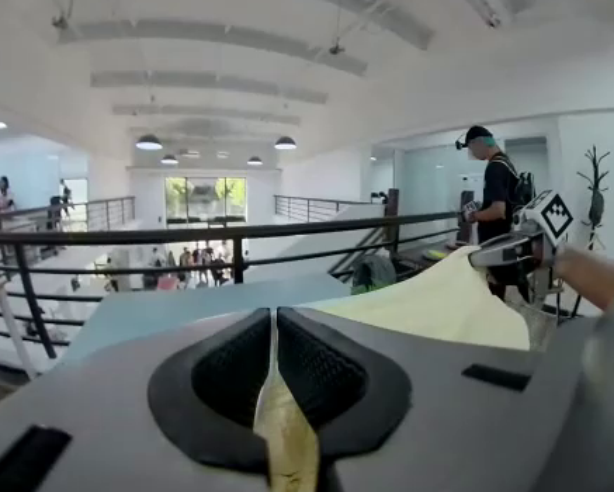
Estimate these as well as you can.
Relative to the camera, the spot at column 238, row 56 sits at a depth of 2822 mm.
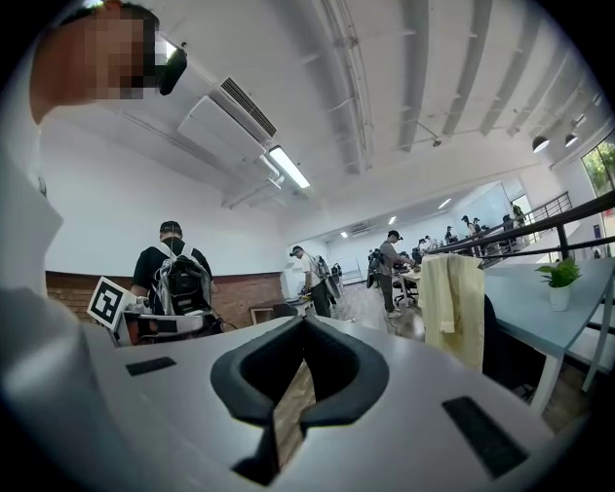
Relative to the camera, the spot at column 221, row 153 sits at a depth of 1558 mm.
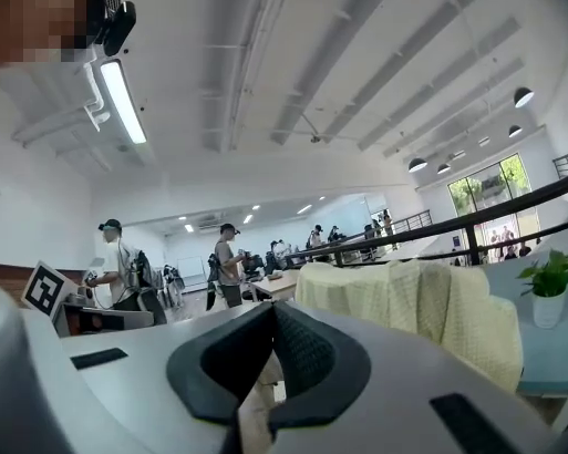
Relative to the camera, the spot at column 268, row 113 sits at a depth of 2819 mm.
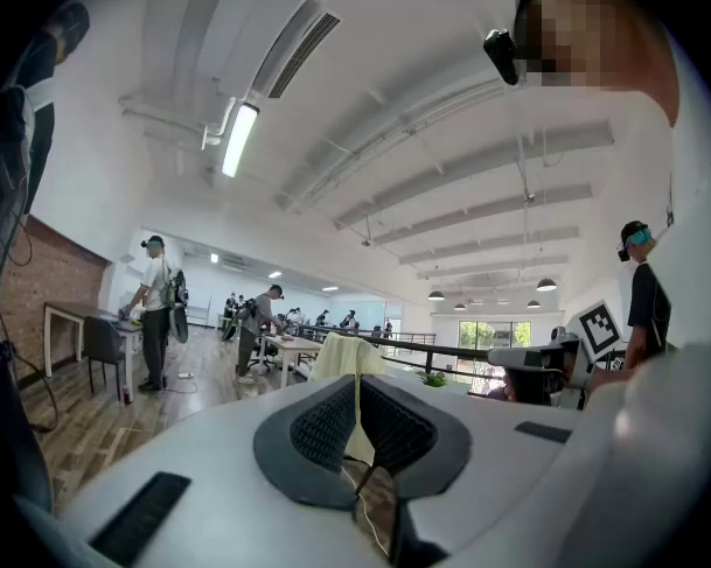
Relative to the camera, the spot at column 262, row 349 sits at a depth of 2851 mm.
